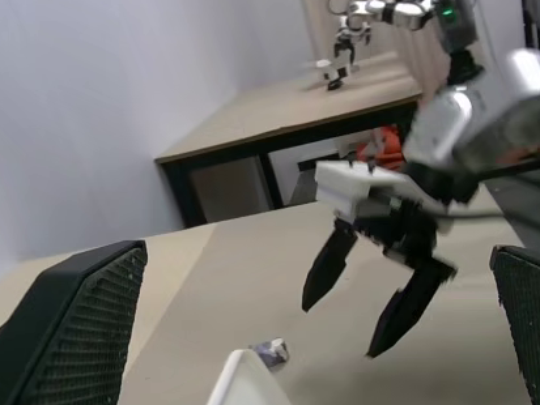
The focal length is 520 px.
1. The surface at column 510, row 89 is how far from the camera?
12.5 inches
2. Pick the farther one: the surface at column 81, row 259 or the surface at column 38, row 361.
The surface at column 81, row 259
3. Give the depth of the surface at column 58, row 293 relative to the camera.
2.8 inches
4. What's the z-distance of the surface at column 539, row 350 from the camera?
3.3 inches
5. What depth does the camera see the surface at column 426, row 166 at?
13.6 inches
